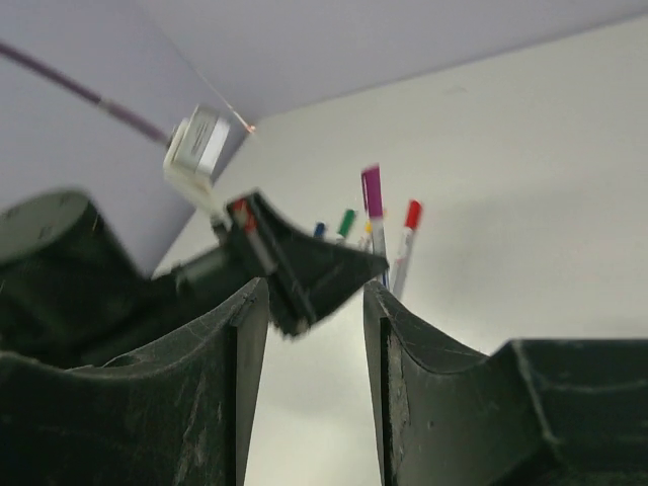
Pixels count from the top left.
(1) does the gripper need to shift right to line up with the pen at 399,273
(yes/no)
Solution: Yes
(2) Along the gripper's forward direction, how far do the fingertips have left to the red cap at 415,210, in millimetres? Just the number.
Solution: 250
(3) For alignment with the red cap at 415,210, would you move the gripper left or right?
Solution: right
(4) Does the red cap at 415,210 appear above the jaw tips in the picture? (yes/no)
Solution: Yes
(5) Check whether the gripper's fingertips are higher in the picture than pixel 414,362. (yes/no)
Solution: Yes
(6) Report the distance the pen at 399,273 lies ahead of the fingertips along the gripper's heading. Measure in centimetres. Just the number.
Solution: 16.9
